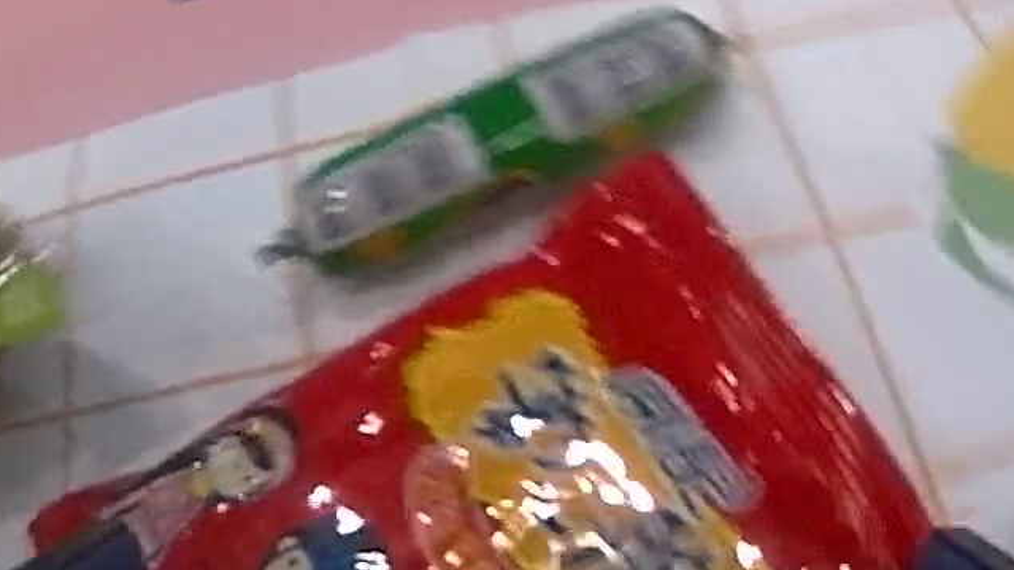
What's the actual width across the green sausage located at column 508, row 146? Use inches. 0.8 in.
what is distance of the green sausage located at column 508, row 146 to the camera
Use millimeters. 205 mm.
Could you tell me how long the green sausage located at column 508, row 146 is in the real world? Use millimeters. 95 mm.
